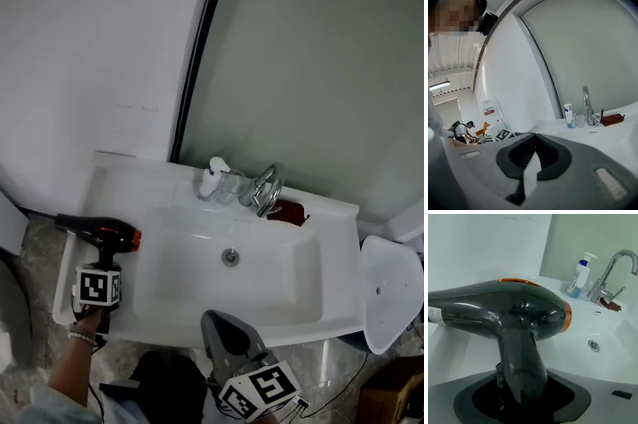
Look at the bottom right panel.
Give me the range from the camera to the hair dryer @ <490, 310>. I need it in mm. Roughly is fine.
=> around 90 millimetres
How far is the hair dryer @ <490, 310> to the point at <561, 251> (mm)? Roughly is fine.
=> around 536 millimetres
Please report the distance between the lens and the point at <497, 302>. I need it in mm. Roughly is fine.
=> around 91 millimetres
